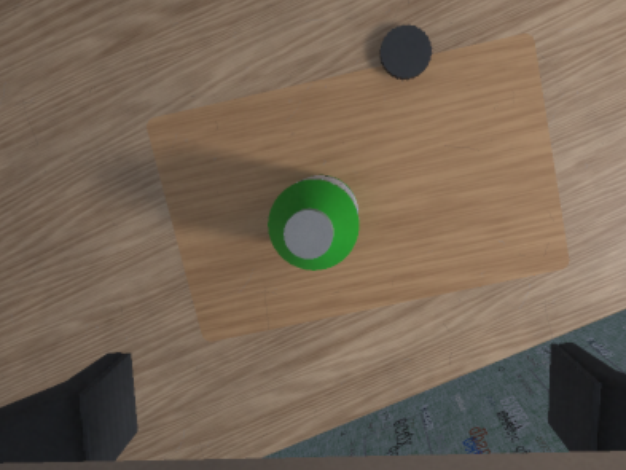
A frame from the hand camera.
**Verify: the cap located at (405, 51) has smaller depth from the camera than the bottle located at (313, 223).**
no

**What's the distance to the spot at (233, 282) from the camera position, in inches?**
Somewhere near 18.9 in.

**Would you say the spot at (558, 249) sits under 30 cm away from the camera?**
no

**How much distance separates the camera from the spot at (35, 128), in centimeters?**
Roughly 47.5 cm from the viewpoint.

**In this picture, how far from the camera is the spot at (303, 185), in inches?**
The depth is 14.3 in.

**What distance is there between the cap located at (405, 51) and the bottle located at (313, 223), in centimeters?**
Around 18.8 cm, point to point.

